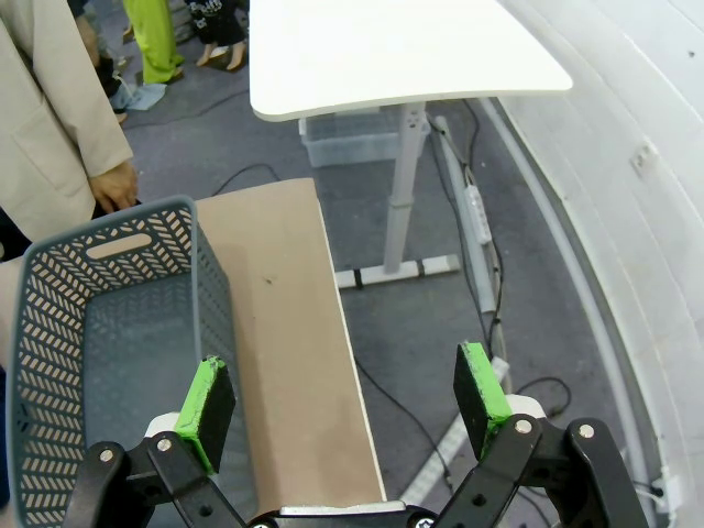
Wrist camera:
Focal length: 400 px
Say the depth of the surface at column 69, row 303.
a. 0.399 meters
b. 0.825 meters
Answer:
a
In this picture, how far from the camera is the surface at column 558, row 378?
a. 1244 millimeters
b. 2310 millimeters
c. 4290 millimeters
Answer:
a
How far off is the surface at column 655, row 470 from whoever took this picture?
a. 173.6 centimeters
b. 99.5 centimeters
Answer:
b
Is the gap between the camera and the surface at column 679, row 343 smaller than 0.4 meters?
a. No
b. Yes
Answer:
a
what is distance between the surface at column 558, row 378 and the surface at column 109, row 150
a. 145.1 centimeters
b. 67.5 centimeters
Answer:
a
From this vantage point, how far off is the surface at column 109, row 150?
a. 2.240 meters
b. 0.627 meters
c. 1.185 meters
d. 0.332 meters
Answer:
b
